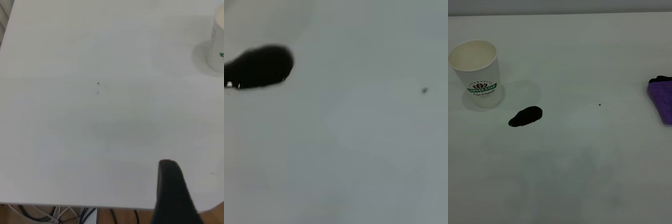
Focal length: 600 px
Work out how far point (382, 68) is from the camera's viewpoint.
A. 732 millimetres
B. 353 millimetres
C. 509 millimetres
D. 245 millimetres
Answer: C
Check whether the distance from the camera to the stain at (253, 68) exceeds 300 millimetres.
A. Yes
B. No
Answer: A
Range to point (376, 112)?
A. 762 millimetres
B. 210 millimetres
C. 496 millimetres
D. 322 millimetres
Answer: C
Camera distance of point (231, 136)?
A. 902 millimetres
B. 524 millimetres
Answer: B
Camera-to-point (428, 109) range?
A. 786 millimetres
B. 1276 millimetres
C. 484 millimetres
Answer: C
Depth of point (300, 179) from the viewer?
A. 493 millimetres
B. 748 millimetres
C. 214 millimetres
D. 325 millimetres
Answer: A
